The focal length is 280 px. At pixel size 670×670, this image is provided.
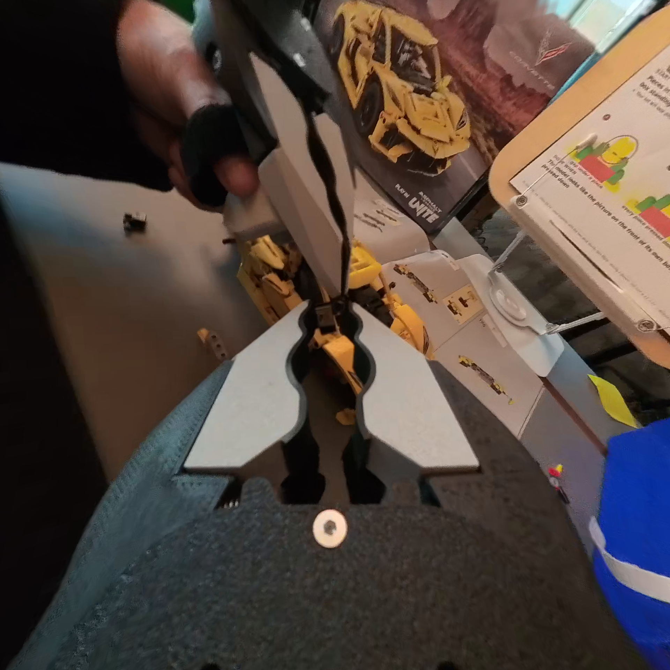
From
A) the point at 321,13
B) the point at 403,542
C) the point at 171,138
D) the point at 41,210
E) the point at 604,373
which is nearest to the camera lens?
the point at 403,542

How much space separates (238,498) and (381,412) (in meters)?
0.04

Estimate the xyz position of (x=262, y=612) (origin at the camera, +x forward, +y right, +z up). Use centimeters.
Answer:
(4.1, -1.1, -4.0)

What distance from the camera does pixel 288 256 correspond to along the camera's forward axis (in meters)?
0.24

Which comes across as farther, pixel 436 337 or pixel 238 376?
pixel 436 337

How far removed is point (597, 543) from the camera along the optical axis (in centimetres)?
24.8

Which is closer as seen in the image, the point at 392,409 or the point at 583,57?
the point at 392,409

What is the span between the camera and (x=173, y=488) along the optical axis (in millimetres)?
60

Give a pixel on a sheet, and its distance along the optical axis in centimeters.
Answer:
(598, 163), 31.9 centimeters

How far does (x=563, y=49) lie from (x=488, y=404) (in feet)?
1.37

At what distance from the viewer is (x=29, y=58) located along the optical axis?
13.6 centimetres

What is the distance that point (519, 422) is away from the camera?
1.109 ft

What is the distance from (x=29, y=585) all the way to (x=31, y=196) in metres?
0.26

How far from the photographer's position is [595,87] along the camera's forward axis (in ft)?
1.04

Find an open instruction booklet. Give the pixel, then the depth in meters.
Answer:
(453,300), 0.395 meters

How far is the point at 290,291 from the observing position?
0.24 m

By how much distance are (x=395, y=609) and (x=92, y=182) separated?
358 millimetres

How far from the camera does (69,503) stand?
134mm

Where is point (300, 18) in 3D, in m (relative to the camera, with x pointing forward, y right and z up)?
(0.153, -0.018, 0.172)
